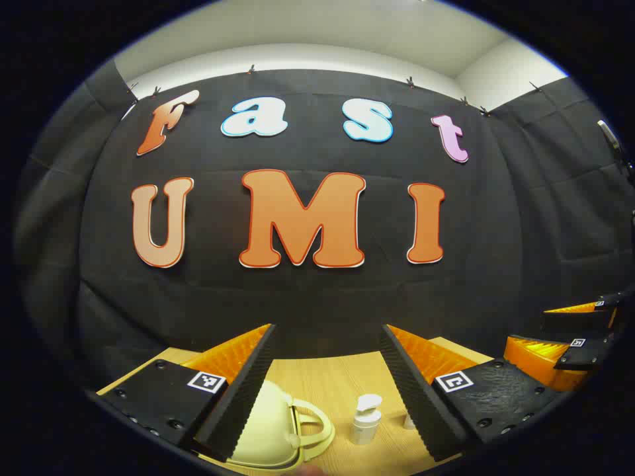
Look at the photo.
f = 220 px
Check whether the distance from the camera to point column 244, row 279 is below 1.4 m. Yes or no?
yes
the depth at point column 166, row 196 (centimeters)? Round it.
63 cm
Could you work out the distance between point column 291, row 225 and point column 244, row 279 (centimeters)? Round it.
26 cm
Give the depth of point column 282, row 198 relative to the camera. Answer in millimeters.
668 mm
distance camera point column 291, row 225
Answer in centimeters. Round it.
67 cm
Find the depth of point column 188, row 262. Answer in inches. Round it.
25 in
